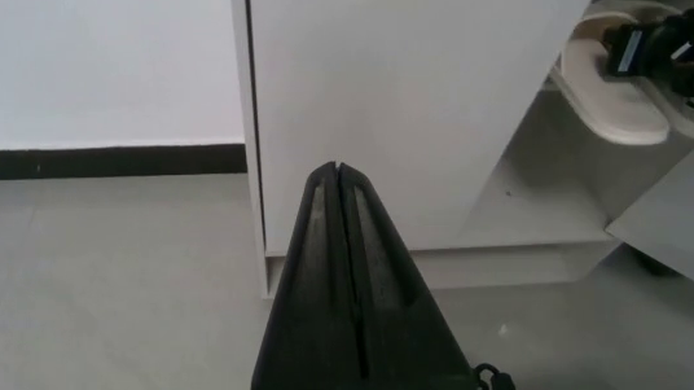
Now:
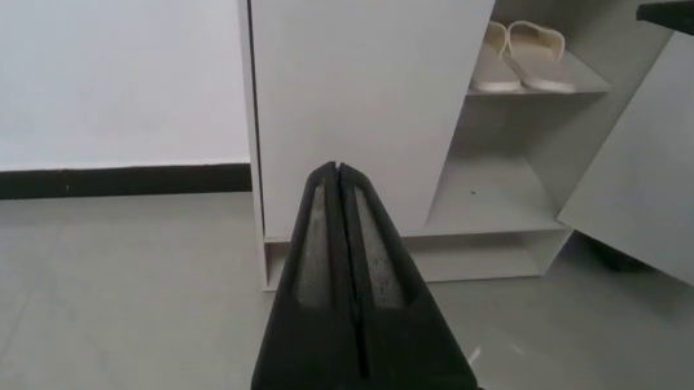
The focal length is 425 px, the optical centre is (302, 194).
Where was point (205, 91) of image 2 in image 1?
[193, 61]
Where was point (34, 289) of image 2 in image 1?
[2, 291]
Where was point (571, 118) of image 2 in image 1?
hidden
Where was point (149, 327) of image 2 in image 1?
[133, 339]
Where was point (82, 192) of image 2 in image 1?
[55, 174]
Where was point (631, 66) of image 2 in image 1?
out of view
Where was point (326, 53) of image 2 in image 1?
[353, 44]
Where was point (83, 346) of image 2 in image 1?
[59, 362]
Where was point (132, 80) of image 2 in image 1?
[103, 48]
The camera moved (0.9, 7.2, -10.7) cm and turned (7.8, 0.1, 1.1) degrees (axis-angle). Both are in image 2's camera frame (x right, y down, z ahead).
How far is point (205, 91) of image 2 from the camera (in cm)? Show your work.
Match in image 1: (193, 61)
Lens distortion: small
Corrected for the turn = (193, 61) rotated by (-7.8, -0.1, -1.1) degrees = (194, 124)
Parallax in y = 124 − 91 = 33 px
Pixels from centre = 124 − 194 = -70 px
Depth = (focal length × move down − pixels from centre × move ahead) ÷ parallax = (425 × 7.2 − (-70) × (-10.7)) ÷ 33 = (3060 − 749) ÷ 33 = 2311 ÷ 33 = 70.0 cm
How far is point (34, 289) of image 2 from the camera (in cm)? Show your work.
Match in image 1: (2, 291)
Lens distortion: small
Corrected for the turn = (2, 291) rotated by (-7.8, -0.1, -1.1) degrees = (-9, 361)
Parallax in y = 361 − 289 = 72 px
Pixels from centre = 361 − 194 = 167 px
Depth = (focal length × move down − pixels from centre × move ahead) ÷ parallax = (425 × 7.2 − 167 × (-10.7)) ÷ 72 = (3060 − (-1786.9)) ÷ 72 = 4846.9 ÷ 72 = 67.3 cm
